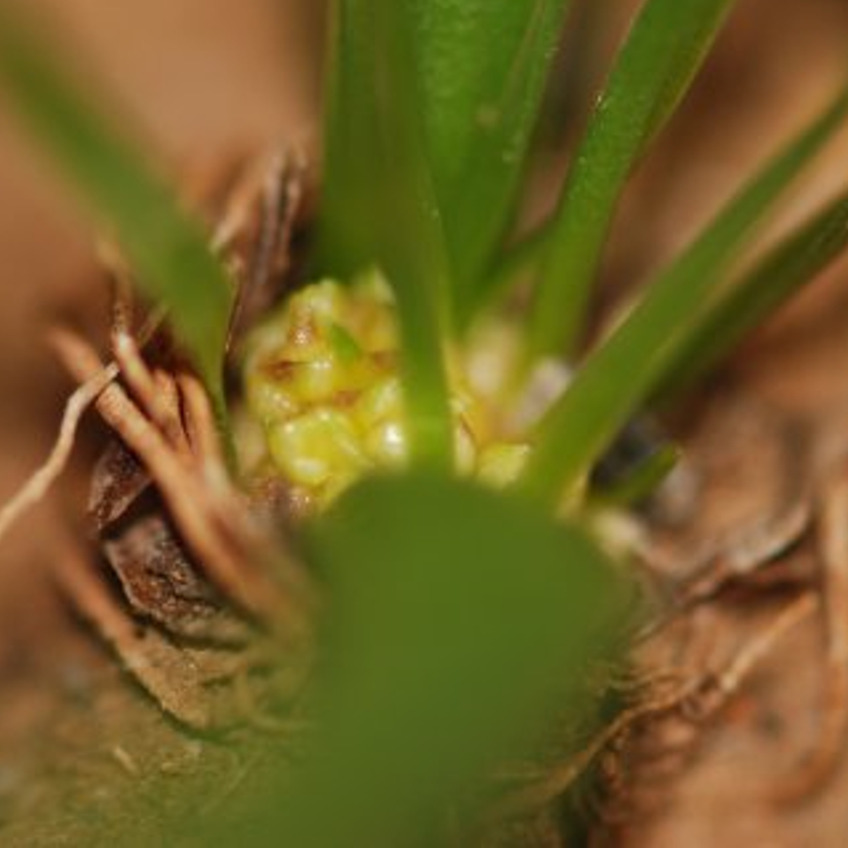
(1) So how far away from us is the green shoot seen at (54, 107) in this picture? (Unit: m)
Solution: Roughly 0.066m from the viewpoint.
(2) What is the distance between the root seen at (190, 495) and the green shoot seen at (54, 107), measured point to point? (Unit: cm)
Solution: ~1.6cm
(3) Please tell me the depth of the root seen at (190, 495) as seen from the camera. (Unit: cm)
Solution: Close to 7.9cm.
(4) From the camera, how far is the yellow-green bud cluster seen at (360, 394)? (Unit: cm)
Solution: Approximately 8.5cm.
